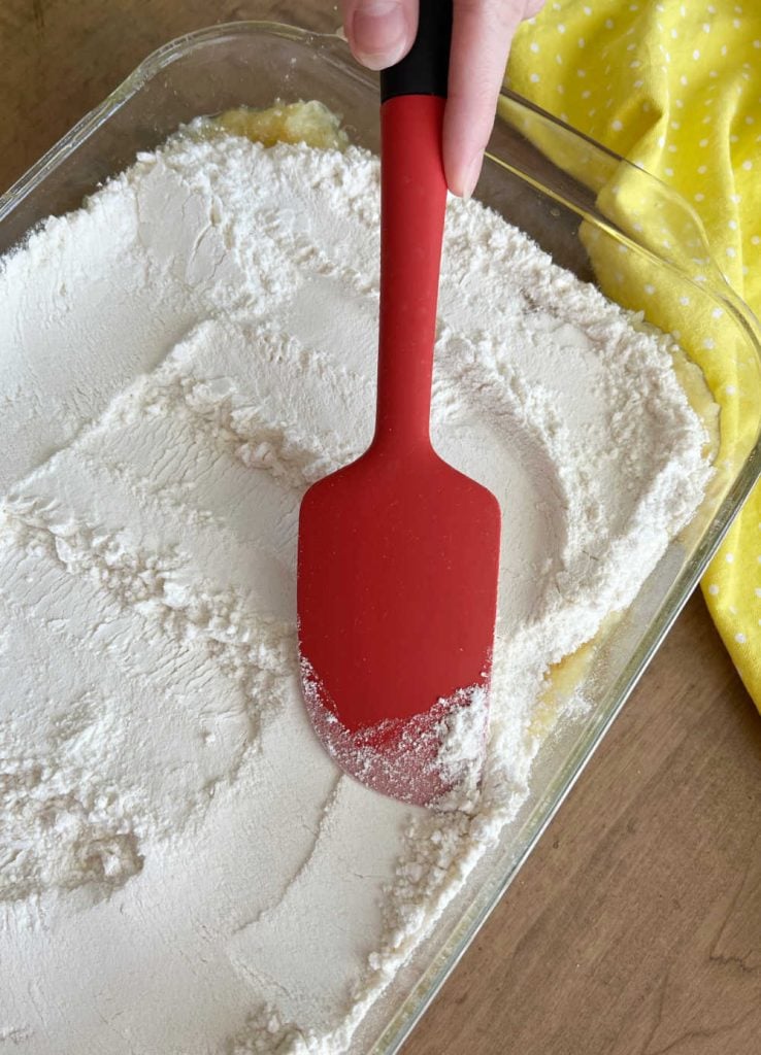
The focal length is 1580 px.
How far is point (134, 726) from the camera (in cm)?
46.2
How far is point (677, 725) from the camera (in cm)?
49.2
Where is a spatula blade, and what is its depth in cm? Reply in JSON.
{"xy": [396, 613], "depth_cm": 45.0}
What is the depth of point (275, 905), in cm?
44.5
